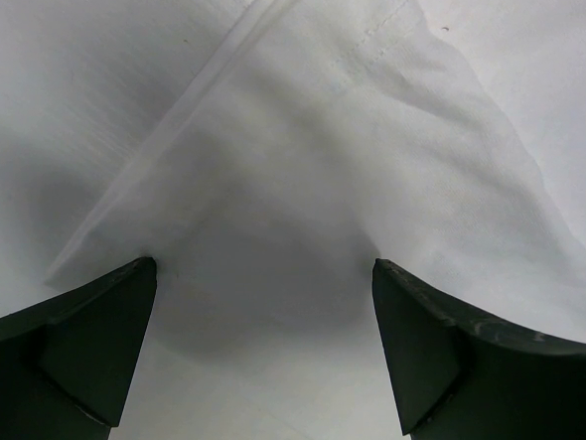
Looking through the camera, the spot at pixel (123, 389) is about 11.9 cm away.
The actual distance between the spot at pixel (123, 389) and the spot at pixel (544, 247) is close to 16.9 cm.
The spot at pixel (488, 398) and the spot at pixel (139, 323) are 10.8 cm apart.
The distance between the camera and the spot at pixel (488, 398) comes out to 6.8 cm.
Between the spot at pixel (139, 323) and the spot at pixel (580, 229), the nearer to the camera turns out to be the spot at pixel (139, 323).
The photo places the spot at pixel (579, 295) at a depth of 17.7 cm.
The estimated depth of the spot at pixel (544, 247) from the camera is 16.5 cm.
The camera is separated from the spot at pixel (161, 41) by 12.0 cm.
